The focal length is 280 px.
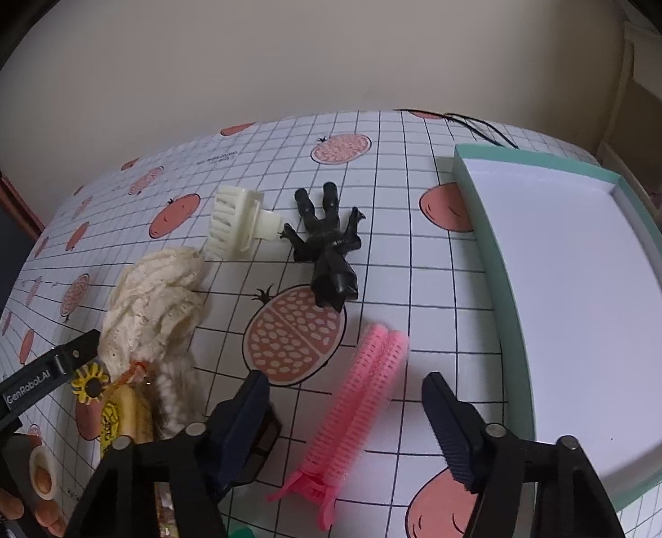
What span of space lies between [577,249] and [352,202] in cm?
19.9

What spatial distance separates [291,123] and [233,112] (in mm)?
178

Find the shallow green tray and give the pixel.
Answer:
(486, 218)

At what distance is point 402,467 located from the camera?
109mm

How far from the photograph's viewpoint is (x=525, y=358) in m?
0.10

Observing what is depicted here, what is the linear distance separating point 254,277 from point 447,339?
0.14 m

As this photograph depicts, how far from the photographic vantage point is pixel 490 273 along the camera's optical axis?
0.15m

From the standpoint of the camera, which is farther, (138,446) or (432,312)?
(432,312)

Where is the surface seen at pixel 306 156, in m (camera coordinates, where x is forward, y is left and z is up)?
(0.287, 0.028, 0.124)

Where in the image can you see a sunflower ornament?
(91, 384)

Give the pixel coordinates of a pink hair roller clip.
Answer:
[361, 402]

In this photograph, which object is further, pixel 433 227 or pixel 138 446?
pixel 433 227

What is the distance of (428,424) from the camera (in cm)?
12.0

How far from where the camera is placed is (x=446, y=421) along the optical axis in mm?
76

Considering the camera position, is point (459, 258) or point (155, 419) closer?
point (155, 419)

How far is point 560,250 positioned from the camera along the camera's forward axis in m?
0.16

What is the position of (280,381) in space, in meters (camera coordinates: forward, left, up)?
(0.148, 0.030, -0.064)

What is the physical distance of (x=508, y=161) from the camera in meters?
0.21

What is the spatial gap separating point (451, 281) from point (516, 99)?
0.39 m

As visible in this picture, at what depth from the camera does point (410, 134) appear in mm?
290
